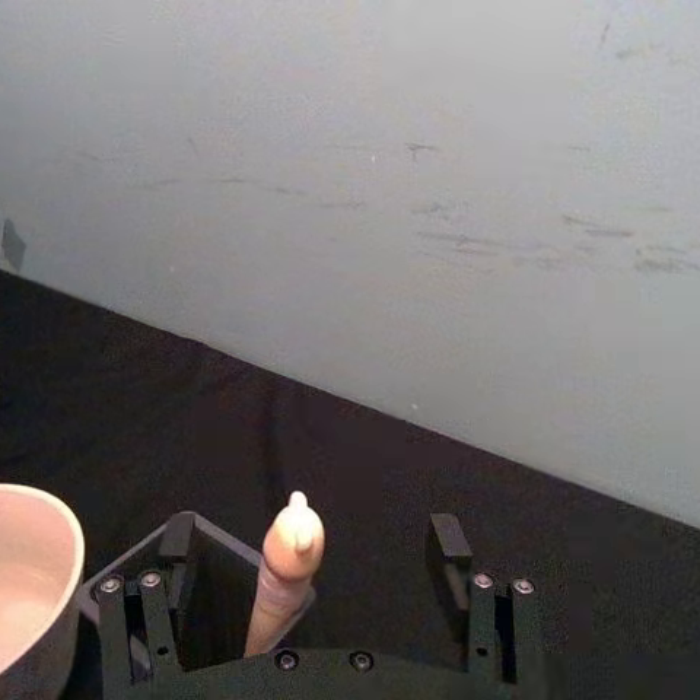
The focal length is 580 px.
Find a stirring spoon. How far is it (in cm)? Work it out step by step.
Position in the image: (286, 582)
Edges: (259, 571), (312, 581)
Apparent span = √((312 − 259)² + (581 − 571)²) = 54 px
Real span ≈ 1.6 cm
Distance = focal length × real span ÷ apparent span = 580 × 1.6 ÷ 54 = 17.2 cm
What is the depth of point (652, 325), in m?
0.347
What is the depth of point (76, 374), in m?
0.574
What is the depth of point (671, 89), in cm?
29.8
